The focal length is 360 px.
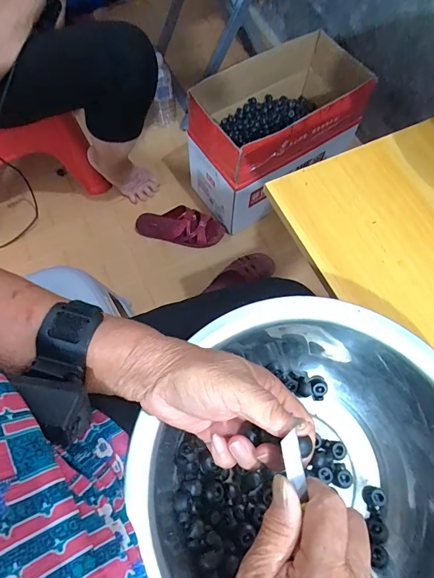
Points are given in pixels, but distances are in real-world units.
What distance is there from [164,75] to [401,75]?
0.60m

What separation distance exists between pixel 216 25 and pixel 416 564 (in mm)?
1603

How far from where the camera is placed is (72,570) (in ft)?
0.54

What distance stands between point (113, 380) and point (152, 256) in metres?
0.73

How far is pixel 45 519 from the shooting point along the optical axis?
17.0 centimetres

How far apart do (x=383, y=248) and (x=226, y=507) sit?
314 millimetres

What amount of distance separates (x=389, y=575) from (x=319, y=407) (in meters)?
0.19

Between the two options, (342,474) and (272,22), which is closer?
(342,474)

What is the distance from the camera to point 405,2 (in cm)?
80.2

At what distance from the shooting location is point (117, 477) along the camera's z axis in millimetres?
257

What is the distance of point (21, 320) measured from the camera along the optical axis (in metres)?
0.25

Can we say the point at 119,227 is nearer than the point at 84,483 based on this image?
No

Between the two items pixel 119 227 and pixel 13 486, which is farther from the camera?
pixel 119 227

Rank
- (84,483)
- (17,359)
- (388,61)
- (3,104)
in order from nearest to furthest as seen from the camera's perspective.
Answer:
(84,483)
(17,359)
(3,104)
(388,61)

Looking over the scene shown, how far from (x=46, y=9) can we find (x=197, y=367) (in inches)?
26.73

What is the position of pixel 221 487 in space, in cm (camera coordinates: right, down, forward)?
(0.4, 18.2, 33.0)

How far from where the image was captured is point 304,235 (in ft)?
1.37

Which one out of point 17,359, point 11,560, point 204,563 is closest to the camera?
point 11,560

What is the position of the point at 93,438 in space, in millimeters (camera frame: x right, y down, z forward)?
(-90, 108, 261)

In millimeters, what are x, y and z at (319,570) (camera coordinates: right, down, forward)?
(54, 150, 192)

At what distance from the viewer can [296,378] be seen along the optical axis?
37.9 cm

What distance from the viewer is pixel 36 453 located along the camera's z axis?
18.5 cm

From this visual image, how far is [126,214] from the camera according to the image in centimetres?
100.1
